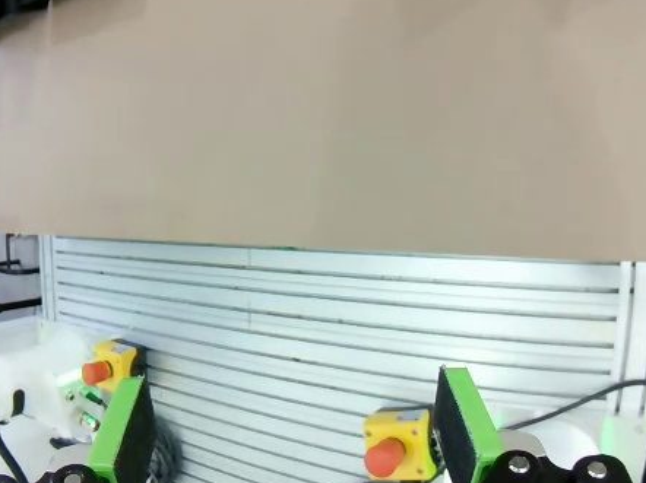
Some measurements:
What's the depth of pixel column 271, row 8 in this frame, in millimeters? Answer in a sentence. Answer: Pixel column 271, row 8 lies at roughly 518 mm from the camera.
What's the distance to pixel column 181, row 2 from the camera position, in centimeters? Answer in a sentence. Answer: Seen from the camera, pixel column 181, row 2 lies at a depth of 57.2 cm.
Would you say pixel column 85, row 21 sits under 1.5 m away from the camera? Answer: yes
